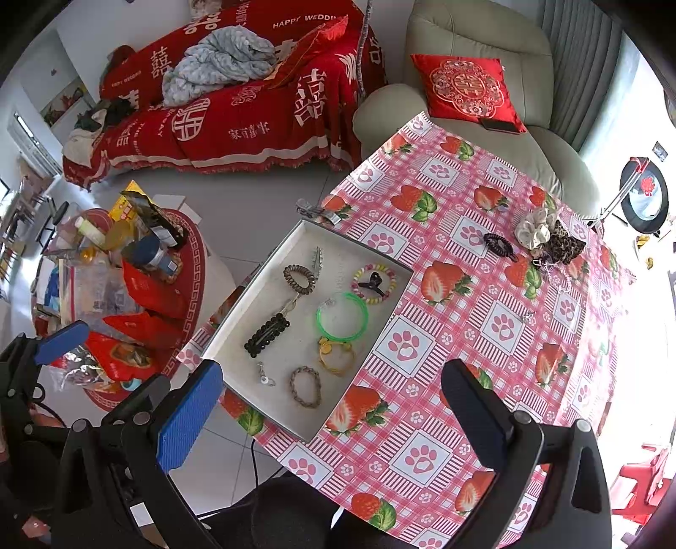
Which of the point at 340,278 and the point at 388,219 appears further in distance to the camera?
the point at 388,219

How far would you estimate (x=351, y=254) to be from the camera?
0.430m

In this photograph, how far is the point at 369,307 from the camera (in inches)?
15.43

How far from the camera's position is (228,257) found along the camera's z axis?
112.1 cm

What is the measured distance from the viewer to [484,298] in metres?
0.382

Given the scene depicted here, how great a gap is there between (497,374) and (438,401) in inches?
4.31

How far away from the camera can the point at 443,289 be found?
39.6 cm

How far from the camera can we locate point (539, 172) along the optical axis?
23.01 inches

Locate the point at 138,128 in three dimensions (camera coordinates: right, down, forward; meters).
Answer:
(-1.225, -1.018, 1.072)

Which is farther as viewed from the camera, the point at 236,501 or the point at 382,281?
the point at 236,501

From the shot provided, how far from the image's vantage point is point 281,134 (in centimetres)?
98.9

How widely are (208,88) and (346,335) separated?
4.950 ft

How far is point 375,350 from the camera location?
373mm

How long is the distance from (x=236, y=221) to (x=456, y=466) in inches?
49.70

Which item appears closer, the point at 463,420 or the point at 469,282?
the point at 463,420

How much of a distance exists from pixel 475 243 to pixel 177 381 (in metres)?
0.806

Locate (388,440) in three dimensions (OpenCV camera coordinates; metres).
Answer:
(0.082, 0.217, 0.320)
